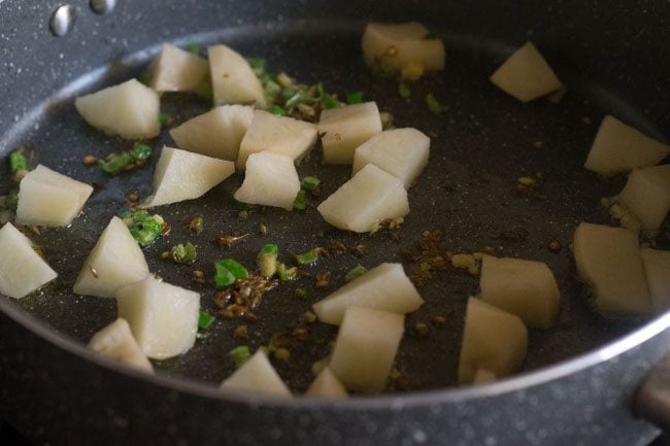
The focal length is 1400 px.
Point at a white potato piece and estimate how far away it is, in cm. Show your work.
Location: (371, 295)
Edge pixels: (313, 308), (412, 284)
Apparent size = sqrt((412 - 313)**2 + (308 - 284)**2) = 102 px
Actual size ~ 3.2 cm
Depth = focal length * actual size / apparent size = 1400 * 3.2 / 102 = 43.9 cm
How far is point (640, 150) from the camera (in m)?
0.50
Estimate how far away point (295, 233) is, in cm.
47.7
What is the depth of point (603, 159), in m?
0.50
